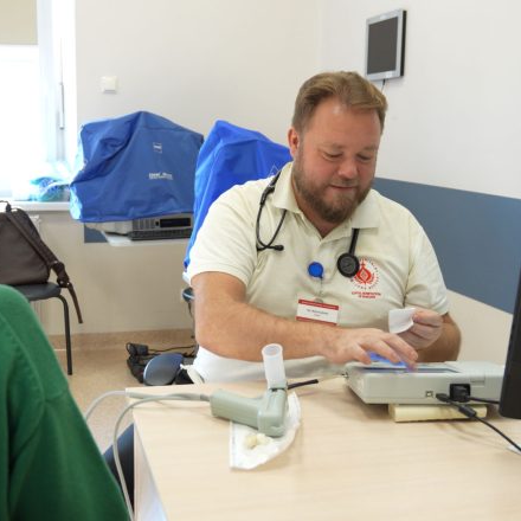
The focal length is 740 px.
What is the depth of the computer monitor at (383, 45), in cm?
335.2
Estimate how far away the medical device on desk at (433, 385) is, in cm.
139.1
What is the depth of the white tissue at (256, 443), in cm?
122.2
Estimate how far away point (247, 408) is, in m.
1.322
